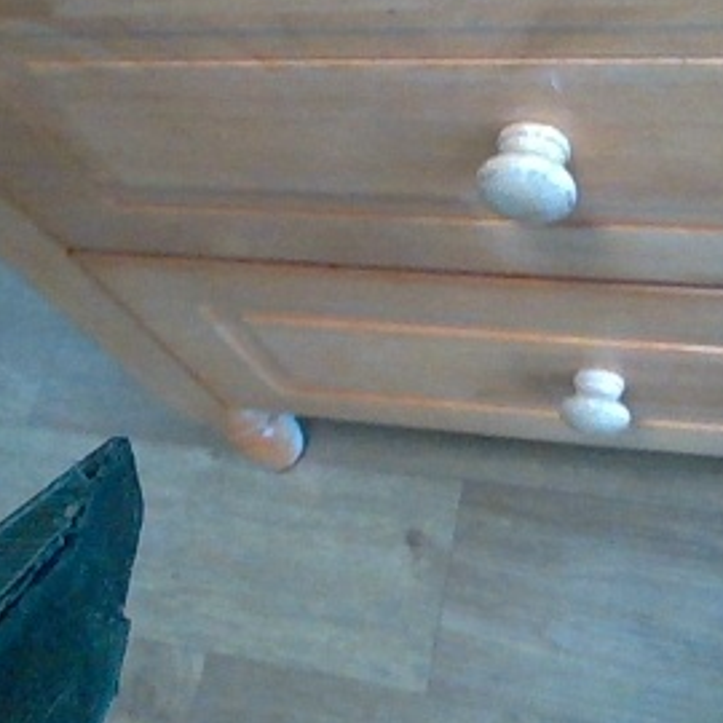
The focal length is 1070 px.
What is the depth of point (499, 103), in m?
0.261
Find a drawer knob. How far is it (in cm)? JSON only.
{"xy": [528, 186], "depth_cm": 26.5}
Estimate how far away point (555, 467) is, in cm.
56.7
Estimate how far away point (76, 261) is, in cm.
38.5
